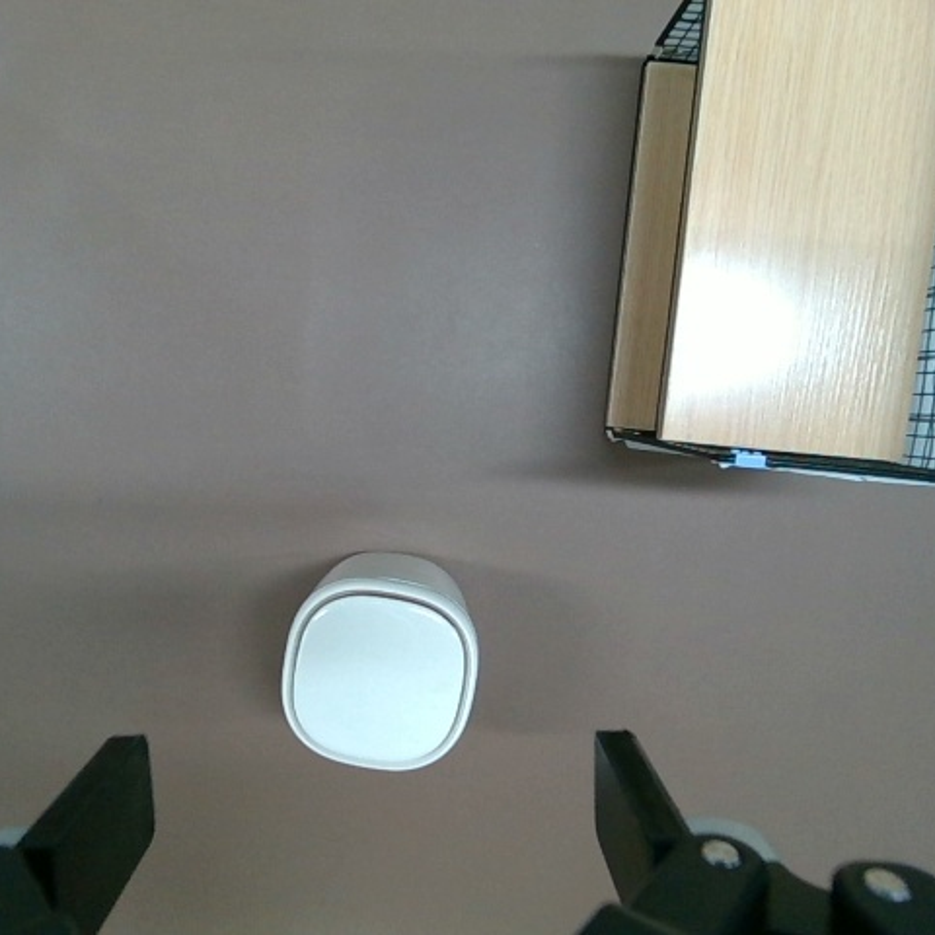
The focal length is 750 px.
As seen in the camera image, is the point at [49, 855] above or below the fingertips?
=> below
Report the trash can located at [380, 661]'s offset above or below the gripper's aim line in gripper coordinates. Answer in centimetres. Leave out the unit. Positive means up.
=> -12.3
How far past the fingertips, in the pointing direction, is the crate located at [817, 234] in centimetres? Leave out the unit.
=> 33.3
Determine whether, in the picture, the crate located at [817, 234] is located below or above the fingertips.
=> above
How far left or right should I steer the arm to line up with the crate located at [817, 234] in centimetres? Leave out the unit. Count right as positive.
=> 25.0
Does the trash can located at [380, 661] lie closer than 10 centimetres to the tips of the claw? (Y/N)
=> N
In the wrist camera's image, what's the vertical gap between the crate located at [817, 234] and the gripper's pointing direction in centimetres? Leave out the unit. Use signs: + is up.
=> 15.8
